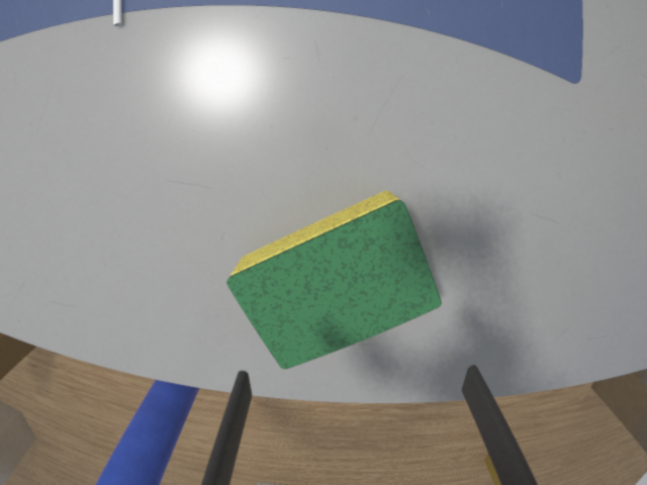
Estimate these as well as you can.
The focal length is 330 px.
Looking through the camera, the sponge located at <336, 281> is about 169 mm away.
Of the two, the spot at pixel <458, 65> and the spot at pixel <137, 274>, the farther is the spot at pixel <137, 274>.
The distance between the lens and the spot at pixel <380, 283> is 169 mm.
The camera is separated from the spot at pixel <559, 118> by 176 mm.
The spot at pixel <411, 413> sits 1342 mm from the camera.
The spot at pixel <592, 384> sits 1357 mm from the camera.
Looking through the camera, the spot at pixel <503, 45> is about 162 mm away.
